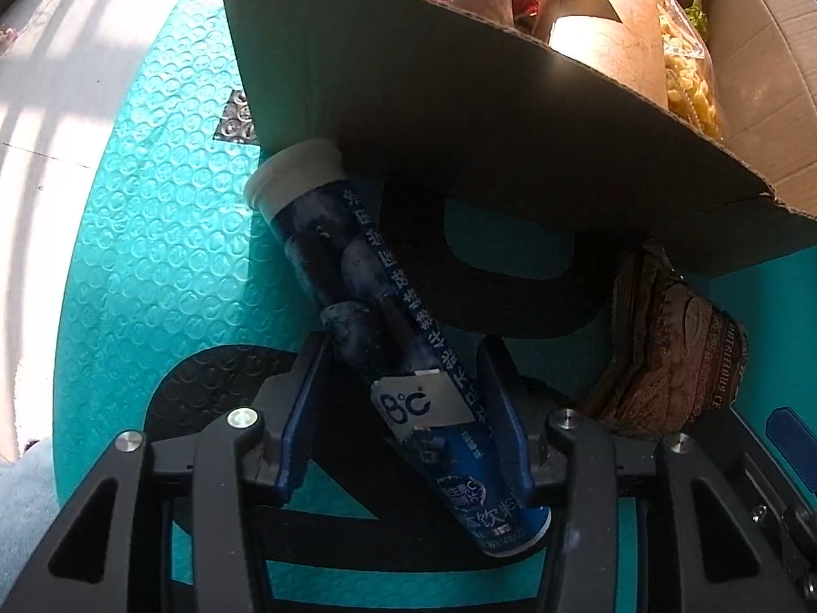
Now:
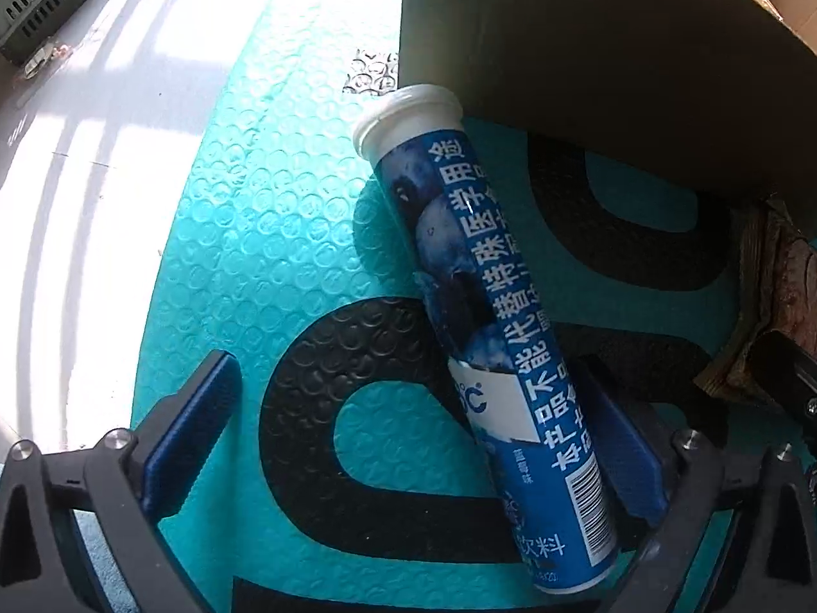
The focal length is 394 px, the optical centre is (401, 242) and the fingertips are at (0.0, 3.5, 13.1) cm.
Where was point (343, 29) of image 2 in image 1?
[223, 67]
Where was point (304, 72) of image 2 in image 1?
[182, 116]
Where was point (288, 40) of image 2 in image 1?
[171, 79]
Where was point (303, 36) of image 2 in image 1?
[185, 74]
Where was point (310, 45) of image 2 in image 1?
[191, 84]
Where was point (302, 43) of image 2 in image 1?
[183, 83]
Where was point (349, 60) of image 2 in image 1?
[223, 103]
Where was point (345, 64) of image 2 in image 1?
[219, 107]
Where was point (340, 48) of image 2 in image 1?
[217, 88]
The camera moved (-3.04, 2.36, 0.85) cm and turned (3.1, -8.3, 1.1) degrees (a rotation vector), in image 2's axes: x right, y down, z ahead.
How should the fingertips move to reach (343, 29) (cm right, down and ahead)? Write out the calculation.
In image 1: (223, 67)
Lens distortion: large, but it has little effect on this depth
With the camera's turn undone = (223, 67) rotated by (-3.1, 8.3, -1.1) degrees = (288, 103)
Parallax in y = 103 - 29 = 74 px
Pixels from centre = 103 - 242 = -139 px
Depth = (focal length * move down - pixels from centre * move ahead) / parallax = (394 * 2.36 - (-139) * 0.85) / 74 = (929.84 - (-118.15)) / 74 = 1047.99 / 74 = 14.2 cm
Right of the camera ~ -2.3 cm
Down from the camera ~ -8.6 cm
Offset = (right, down, depth) - fingertips = (-2.3, -8.6, 14.2) - (0.0, 3.5, 13.1) = (-2.3, -12.1, 1.1) cm
Is that point where the fingertips would close? no
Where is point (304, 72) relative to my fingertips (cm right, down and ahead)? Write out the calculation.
In image 1: (182, 116)
Lens distortion: large, but it has little effect on this depth
With the camera's turn undone = (182, 116) rotated by (-3.1, 8.3, -1.1) degrees = (252, 150)
Parallax in y = 150 - 72 = 78 px
Pixels from centre = 150 - 242 = -92 px
Depth = (focal length * move down - pixels from centre * move ahead) / parallax = (394 * 2.36 - (-92) * 0.85) / 78 = (929.84 - (-78.2)) / 78 = 1008.04 / 78 = 12.9 cm
Right of the camera ~ -3.5 cm
Down from the camera ~ -6.1 cm
Offset = (right, down, depth) - fingertips = (-3.5, -6.1, 12.9) - (0.0, 3.5, 13.1) = (-3.5, -9.6, -0.2) cm
Is that point where the fingertips would close? no
